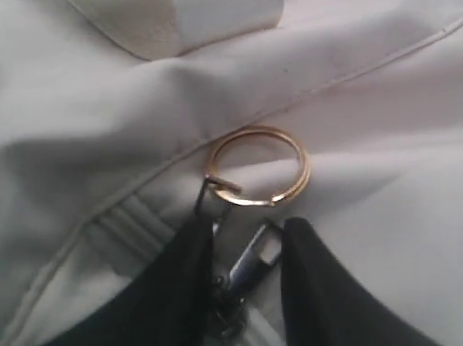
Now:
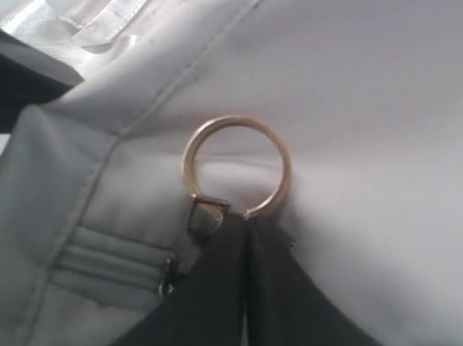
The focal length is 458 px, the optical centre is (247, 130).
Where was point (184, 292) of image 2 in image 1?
on the gripper
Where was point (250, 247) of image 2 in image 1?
on the gripper
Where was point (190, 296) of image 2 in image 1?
on the gripper
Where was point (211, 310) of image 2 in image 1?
on the gripper
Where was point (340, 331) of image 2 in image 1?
on the gripper
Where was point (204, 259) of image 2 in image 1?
on the gripper
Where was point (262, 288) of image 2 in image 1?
on the gripper
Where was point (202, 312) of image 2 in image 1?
on the gripper
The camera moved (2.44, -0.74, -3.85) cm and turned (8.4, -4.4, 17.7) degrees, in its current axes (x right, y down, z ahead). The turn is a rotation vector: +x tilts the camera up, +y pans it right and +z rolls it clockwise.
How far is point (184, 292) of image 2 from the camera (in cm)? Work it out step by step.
Match in image 1: it moves with the camera, so can't triangulate
Depth ≈ 8.0 cm
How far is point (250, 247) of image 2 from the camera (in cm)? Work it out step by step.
Match in image 1: it moves with the camera, so can't triangulate
Depth ≈ 9.8 cm
